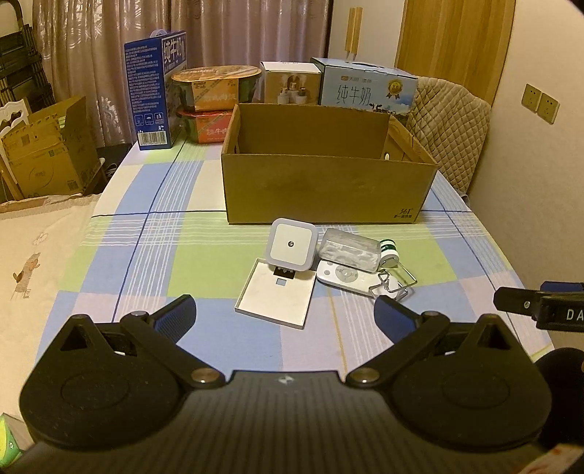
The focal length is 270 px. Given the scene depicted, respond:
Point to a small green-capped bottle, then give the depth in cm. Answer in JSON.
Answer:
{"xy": [388, 250], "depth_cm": 38.0}

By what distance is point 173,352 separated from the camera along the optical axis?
0.068 meters

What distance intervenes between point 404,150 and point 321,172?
0.219 metres

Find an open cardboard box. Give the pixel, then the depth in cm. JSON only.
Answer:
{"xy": [325, 190], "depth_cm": 39.9}

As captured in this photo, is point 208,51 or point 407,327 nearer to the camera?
point 407,327

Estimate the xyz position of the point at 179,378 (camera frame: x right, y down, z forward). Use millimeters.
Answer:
(-27, 38, 59)

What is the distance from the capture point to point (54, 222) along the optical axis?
769 millimetres

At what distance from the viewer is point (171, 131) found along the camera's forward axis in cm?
59.3

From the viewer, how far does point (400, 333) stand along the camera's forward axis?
10.5cm

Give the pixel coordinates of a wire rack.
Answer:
(396, 283)

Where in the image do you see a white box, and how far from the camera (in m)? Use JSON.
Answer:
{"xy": [290, 82], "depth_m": 0.563}

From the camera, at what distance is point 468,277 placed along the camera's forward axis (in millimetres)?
380

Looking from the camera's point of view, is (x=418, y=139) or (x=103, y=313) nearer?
(x=103, y=313)

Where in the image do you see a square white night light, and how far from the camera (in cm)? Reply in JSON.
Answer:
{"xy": [291, 246], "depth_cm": 36.1}

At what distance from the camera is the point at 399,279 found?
1.237 ft

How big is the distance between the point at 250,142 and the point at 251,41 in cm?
110.2

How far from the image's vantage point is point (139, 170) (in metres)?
0.537

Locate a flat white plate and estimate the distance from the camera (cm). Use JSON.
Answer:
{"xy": [277, 294], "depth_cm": 34.9}

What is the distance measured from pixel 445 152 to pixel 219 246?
87.5 cm

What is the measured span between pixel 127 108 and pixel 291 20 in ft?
3.666

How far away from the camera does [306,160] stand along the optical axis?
0.360 metres

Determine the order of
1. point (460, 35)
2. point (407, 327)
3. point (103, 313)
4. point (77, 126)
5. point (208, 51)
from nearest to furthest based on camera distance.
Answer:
point (407, 327)
point (103, 313)
point (460, 35)
point (77, 126)
point (208, 51)

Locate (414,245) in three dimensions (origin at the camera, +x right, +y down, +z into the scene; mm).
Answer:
(221, 25, 430)
